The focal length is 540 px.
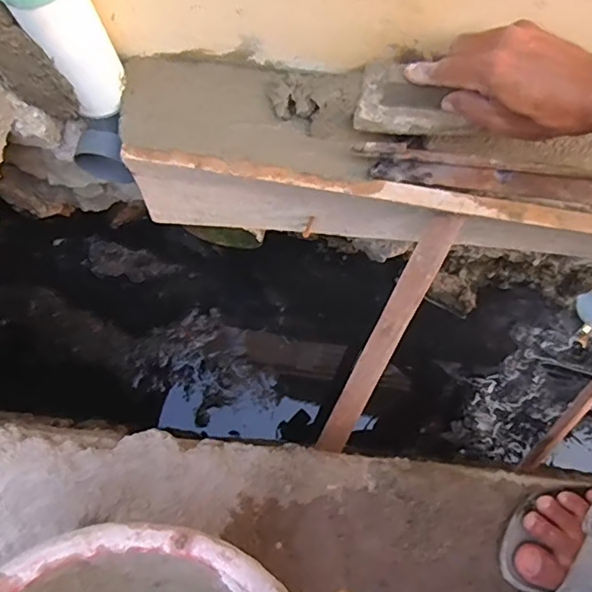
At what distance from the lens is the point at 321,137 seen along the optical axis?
19.62 inches

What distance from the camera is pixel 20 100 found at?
1.673 ft

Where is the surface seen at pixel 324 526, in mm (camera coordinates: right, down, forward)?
(25, 210, 491)

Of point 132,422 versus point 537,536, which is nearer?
point 537,536

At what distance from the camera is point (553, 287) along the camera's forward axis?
35.21 inches

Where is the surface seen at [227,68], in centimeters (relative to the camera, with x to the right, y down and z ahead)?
(-6.5, -21.5, 51.0)

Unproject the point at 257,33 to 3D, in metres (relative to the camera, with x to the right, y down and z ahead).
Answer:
(-0.034, -0.229, 0.470)

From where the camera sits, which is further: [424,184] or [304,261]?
[304,261]

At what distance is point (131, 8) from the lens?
459 millimetres

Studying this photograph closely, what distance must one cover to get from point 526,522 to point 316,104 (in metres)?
0.411

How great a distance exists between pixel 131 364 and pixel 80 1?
565 millimetres

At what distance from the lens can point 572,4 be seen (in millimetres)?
402

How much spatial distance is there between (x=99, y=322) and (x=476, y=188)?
62.7 cm

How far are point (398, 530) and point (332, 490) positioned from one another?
0.070 m

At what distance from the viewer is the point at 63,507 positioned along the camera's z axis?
1.481ft

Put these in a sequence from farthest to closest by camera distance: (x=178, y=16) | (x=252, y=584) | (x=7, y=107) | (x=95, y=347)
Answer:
1. (x=95, y=347)
2. (x=7, y=107)
3. (x=178, y=16)
4. (x=252, y=584)

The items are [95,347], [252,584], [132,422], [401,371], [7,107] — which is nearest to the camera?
[252,584]

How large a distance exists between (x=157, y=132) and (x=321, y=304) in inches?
18.30

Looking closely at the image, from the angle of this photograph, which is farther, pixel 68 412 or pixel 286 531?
pixel 68 412

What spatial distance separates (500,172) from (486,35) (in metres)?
0.119

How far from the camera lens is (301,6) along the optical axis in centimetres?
43.8

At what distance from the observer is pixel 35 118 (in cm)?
53.0

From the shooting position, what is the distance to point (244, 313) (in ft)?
2.952
